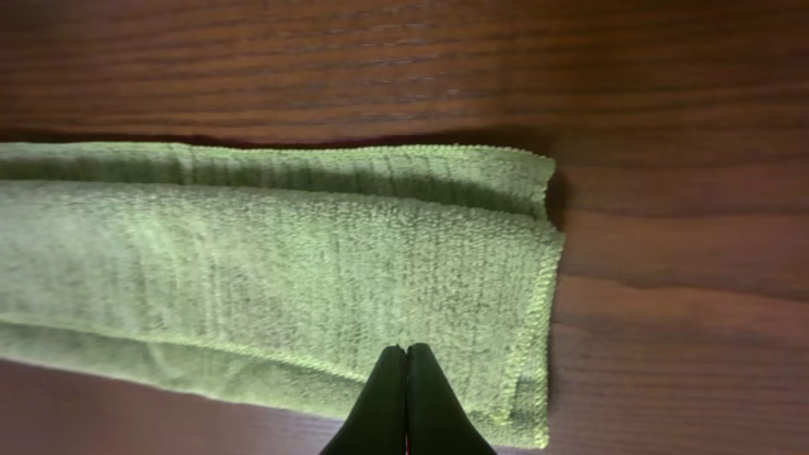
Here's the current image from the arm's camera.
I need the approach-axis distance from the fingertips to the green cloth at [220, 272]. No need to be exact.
0.08 metres
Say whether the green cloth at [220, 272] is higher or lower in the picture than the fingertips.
higher
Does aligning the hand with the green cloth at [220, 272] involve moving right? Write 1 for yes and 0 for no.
0
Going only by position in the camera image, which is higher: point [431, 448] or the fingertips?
the fingertips
